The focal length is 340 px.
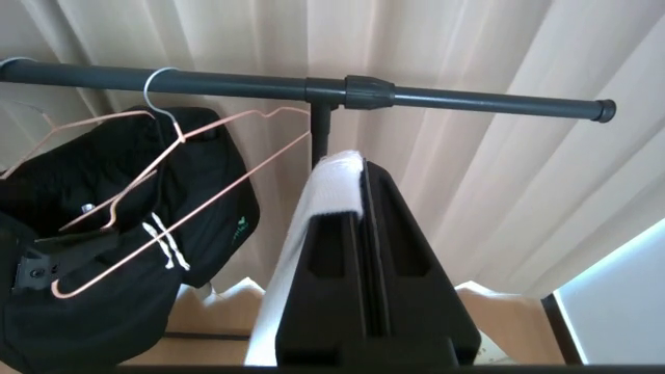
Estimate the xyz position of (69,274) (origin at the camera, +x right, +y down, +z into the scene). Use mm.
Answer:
(-380, 131, 491)

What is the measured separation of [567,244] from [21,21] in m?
1.484

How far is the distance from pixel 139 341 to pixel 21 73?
57.4 cm

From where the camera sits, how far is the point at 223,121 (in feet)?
1.960

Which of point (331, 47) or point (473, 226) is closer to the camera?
point (331, 47)

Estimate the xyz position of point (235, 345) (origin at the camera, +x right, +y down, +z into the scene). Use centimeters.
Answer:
(-36.4, 61.7, 130.2)

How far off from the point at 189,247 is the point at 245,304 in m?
0.842

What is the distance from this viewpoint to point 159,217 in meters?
0.556

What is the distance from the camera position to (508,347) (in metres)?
1.362

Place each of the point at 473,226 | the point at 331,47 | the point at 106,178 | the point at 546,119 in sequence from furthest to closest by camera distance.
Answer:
the point at 473,226, the point at 546,119, the point at 331,47, the point at 106,178

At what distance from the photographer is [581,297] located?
4.163 ft

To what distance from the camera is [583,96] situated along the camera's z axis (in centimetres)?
64.7

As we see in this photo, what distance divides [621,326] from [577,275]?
22.1 centimetres

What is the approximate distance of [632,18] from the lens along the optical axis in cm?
53.4

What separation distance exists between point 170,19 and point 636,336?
59.63 inches

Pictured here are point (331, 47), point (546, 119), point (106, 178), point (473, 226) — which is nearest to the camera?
point (106, 178)

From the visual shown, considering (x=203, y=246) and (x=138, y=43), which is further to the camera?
(x=203, y=246)

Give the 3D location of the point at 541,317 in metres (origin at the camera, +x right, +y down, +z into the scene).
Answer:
(0.920, 0.573, 1.456)

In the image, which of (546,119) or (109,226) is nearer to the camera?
(109,226)

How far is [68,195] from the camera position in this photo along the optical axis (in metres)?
0.474

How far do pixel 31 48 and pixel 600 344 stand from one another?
1.778 meters

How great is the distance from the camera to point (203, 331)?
133.0cm

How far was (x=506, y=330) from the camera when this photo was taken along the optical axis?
1410 mm
